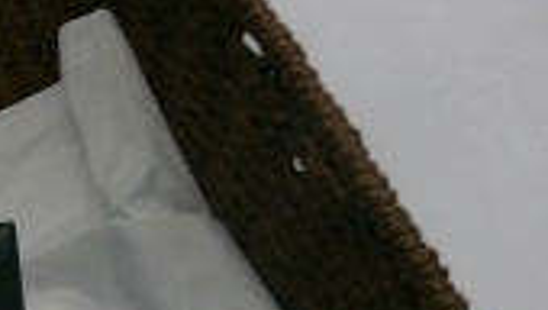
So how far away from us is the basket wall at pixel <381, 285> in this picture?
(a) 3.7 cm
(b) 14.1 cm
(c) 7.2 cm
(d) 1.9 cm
b

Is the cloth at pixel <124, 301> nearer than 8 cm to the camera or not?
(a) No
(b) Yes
a

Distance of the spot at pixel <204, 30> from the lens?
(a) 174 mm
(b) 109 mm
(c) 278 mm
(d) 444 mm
a

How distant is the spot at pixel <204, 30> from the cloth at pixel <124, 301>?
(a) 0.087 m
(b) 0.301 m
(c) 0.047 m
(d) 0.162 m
a

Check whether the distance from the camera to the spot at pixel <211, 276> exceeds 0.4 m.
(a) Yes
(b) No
b

